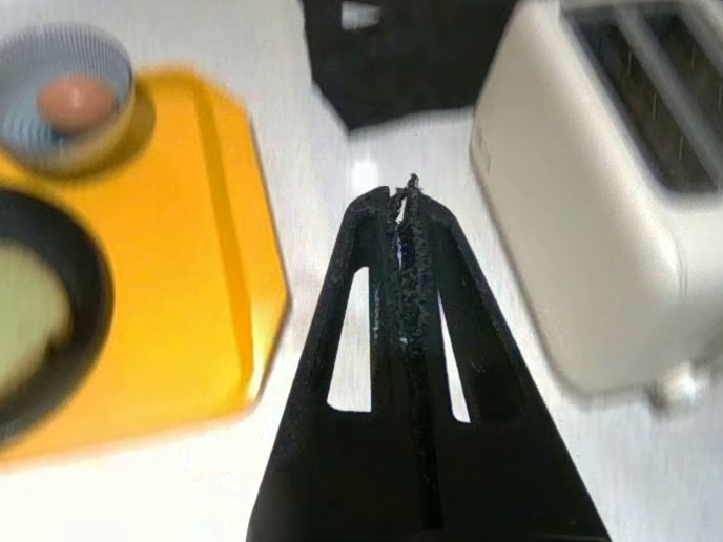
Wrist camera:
When point (492, 229) and point (557, 168) are compared by camera distance, the farther is point (492, 229).
The distance from the camera to point (503, 88) comes out to 43.8 centimetres.
Between point (651, 496) and point (389, 21), the one that comes first in depth is point (651, 496).
Point (573, 63) is at a depth of 36.8 centimetres.
The estimated depth of point (697, 43) from the camera is 38.3 centimetres.
As the crow flies, point (651, 496) to point (697, 43) is 27.3 centimetres.
A straight line from point (492, 229) to point (503, 88) would be 11.4 centimetres long.
